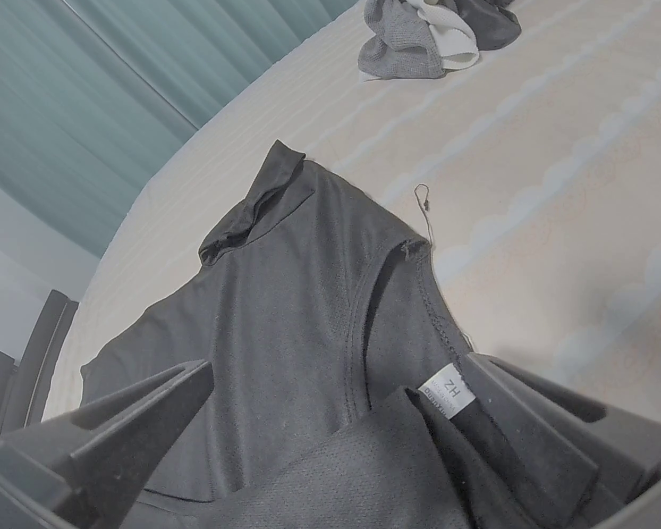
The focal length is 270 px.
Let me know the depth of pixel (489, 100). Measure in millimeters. approximately 187 millimeters
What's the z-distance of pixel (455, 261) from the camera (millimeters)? approximately 150 millimeters
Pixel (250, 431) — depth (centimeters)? approximately 16.6 centimeters
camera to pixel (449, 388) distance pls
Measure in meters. approximately 0.114 meters
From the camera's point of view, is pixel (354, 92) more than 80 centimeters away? no
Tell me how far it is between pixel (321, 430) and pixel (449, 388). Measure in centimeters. approximately 7.1 centimeters
